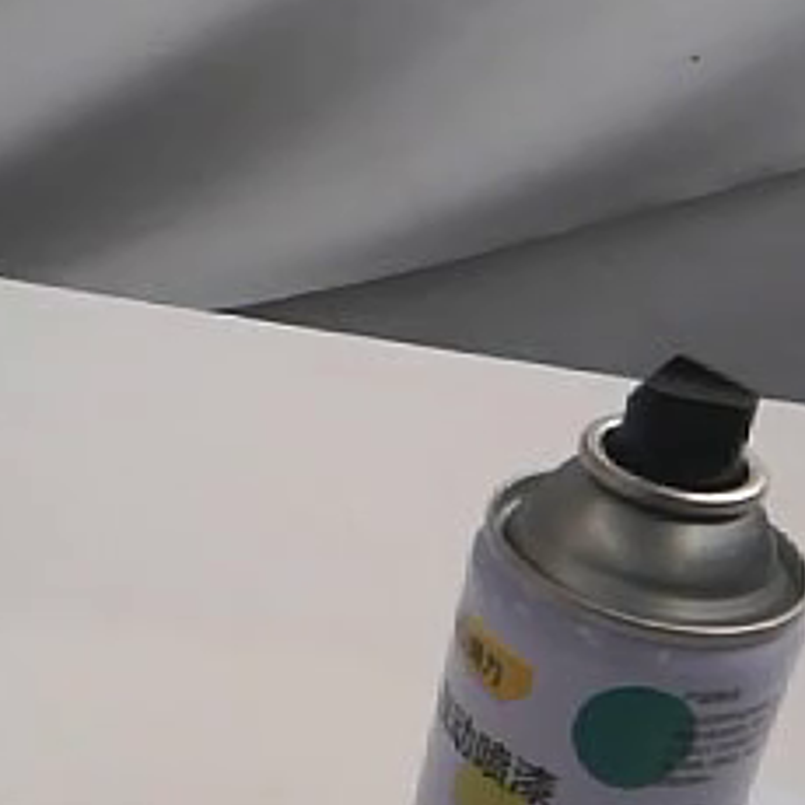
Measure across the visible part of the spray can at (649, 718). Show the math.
Actual span ≈ 4.6 cm
Endpoints: (449, 652), (758, 755)
Span in the image = sqrt((758 - 449)^2 + (755 - 652)^2) = 326 px
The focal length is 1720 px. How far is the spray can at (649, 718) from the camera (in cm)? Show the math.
Depth = focal length * actual span / span in the image = 1720 * 4.6 / 326 = 24.3 cm
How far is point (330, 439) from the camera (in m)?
0.593
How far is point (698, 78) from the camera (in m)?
0.838
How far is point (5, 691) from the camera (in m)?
0.448
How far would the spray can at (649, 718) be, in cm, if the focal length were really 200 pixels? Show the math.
Depth = focal length * actual span / span in the image = 200 * 4.6 / 326 = 2.8 cm
